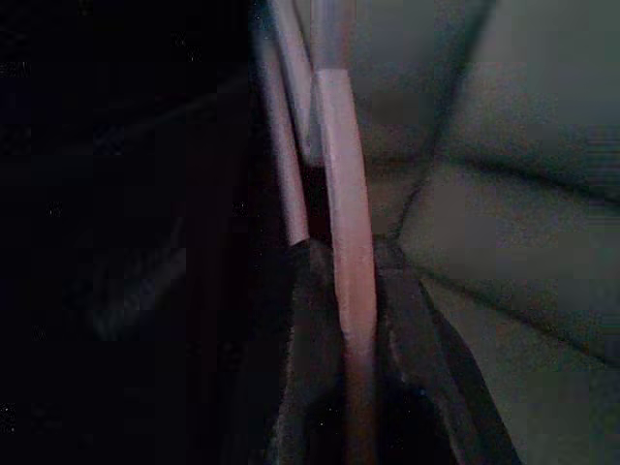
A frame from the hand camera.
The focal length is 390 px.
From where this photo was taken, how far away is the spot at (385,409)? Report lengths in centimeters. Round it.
6 cm
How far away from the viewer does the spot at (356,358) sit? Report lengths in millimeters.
63 mm
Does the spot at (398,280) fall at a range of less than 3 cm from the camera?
no
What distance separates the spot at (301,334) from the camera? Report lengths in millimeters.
59 mm
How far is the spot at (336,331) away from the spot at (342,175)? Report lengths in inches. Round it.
1 in
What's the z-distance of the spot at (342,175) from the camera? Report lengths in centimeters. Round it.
7 cm
